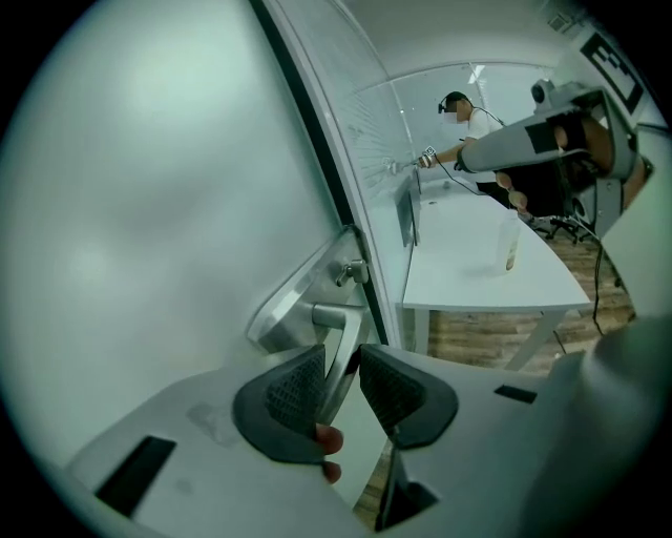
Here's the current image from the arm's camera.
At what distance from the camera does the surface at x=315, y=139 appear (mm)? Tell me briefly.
163 millimeters from the camera.
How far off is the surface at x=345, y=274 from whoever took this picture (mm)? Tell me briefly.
171 millimeters from the camera.
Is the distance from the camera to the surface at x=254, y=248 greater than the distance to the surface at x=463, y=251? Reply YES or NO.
NO.
